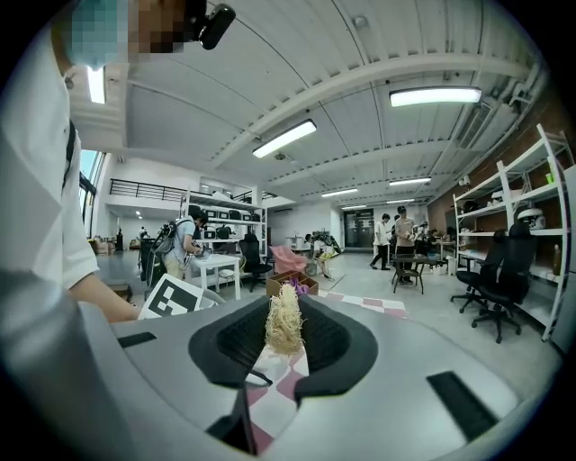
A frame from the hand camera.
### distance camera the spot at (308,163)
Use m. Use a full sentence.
The spot at (308,163) has a depth from the camera of 3.22 m.

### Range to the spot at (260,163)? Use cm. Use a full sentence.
The spot at (260,163) appears at a camera distance of 321 cm.

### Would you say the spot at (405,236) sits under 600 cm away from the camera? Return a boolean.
true

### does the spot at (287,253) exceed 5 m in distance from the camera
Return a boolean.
false

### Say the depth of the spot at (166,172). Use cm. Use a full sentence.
Measured from the camera, the spot at (166,172) is 561 cm away.

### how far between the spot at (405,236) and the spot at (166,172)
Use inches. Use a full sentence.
The distance of the spot at (405,236) from the spot at (166,172) is about 397 in.

